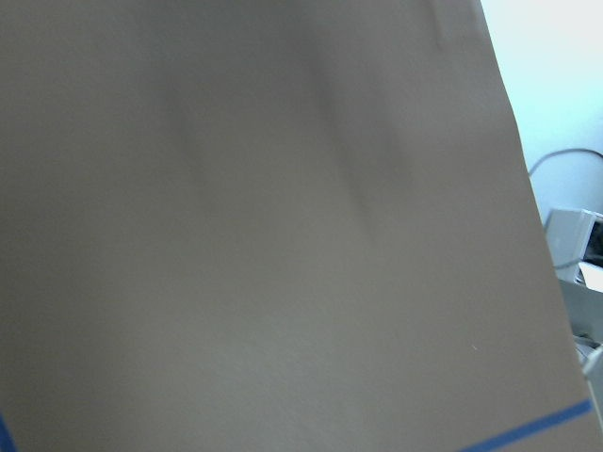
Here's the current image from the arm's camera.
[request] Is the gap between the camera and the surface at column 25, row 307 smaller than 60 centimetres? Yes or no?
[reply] Yes
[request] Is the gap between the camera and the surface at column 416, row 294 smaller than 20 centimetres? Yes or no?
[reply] No
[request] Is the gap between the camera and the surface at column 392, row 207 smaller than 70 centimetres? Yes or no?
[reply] Yes
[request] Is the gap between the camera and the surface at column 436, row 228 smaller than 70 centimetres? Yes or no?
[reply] Yes
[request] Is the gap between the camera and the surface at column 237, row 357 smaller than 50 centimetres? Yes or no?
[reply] Yes
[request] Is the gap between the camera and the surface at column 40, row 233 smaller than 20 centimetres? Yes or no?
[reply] No
